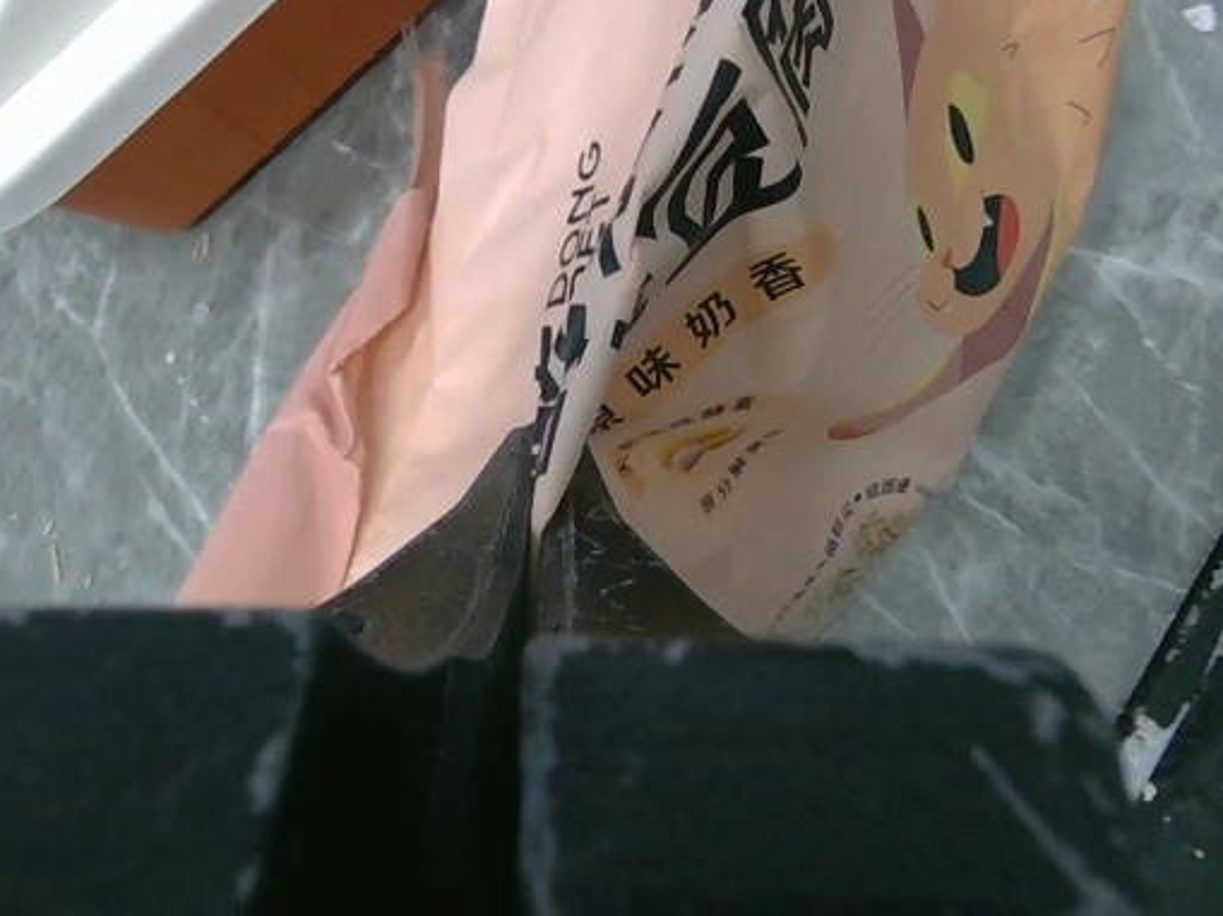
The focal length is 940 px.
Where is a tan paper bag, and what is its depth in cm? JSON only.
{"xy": [767, 152], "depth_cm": 13.0}
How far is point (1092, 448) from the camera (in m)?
0.270
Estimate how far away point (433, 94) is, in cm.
34.9
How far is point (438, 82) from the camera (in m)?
0.350
